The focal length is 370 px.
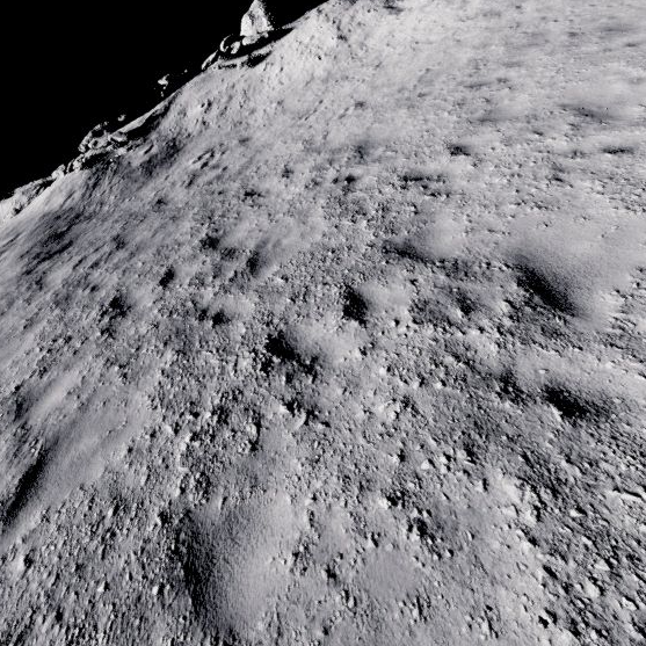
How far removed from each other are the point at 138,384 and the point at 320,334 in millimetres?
2463

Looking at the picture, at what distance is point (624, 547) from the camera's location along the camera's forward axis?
7.37 ft

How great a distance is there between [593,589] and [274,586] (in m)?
1.89

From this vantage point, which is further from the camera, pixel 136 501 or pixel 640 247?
pixel 640 247

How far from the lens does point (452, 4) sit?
14.7 metres

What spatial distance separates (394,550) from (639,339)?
2541 millimetres

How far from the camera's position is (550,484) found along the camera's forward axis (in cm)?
258

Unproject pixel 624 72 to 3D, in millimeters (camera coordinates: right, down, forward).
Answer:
(5179, -4332, 6555)

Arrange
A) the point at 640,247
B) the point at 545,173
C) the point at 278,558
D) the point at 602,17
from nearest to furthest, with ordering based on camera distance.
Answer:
the point at 278,558
the point at 640,247
the point at 545,173
the point at 602,17

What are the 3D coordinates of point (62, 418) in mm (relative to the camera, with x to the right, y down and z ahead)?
(-3367, 1218, 4643)

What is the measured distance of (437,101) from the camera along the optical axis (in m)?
8.86

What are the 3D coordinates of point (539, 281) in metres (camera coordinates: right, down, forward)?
(2.20, -0.43, 3.90)

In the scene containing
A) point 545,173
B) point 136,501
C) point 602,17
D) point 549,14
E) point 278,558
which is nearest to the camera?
point 278,558

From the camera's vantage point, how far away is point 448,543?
8.19 ft

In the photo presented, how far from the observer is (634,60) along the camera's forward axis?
22.1ft

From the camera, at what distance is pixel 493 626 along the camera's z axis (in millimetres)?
2152

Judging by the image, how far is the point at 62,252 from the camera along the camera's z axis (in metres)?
10.5

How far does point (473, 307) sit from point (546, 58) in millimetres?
7937

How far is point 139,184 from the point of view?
13.6m

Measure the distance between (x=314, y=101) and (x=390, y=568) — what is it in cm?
1475

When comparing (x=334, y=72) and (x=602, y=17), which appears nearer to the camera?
(x=602, y=17)

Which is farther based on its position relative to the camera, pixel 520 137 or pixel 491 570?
pixel 520 137

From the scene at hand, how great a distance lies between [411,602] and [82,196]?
17847 mm
